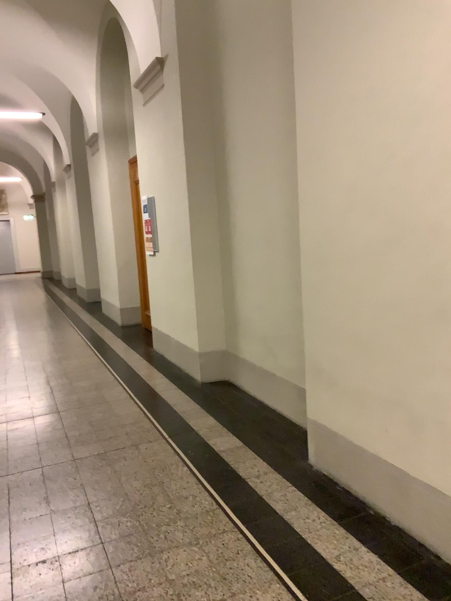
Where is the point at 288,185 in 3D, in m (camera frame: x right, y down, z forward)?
(0.44, -0.75, 3.46)

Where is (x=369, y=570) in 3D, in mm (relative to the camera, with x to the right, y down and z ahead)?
(593, 1137, 2062)

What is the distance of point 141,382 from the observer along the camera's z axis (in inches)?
190

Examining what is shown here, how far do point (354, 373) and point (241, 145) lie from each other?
226cm

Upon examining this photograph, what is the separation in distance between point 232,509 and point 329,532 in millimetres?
505

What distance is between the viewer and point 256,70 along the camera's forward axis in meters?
3.64

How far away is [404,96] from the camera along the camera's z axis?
2.03m

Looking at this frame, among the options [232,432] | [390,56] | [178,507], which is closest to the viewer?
[390,56]

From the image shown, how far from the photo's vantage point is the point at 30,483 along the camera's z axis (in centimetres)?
295

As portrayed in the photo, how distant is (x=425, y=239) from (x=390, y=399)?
0.77 meters

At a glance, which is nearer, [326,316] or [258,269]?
[326,316]

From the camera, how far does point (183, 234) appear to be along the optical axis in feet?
15.6

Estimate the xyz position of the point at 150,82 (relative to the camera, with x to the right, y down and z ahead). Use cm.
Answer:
(-73, -207, 491)

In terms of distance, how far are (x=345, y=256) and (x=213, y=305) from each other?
7.36ft

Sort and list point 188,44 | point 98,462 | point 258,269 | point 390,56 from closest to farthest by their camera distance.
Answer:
1. point 390,56
2. point 98,462
3. point 258,269
4. point 188,44

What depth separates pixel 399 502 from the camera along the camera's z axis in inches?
91.3

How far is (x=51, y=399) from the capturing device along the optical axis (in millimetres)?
4402

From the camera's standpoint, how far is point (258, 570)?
6.93ft

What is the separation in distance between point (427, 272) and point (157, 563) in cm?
169

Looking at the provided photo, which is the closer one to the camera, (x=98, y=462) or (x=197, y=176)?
(x=98, y=462)

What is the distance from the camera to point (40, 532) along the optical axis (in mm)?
2453

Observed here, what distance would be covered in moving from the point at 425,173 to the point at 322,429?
157cm

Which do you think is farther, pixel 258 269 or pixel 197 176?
pixel 197 176
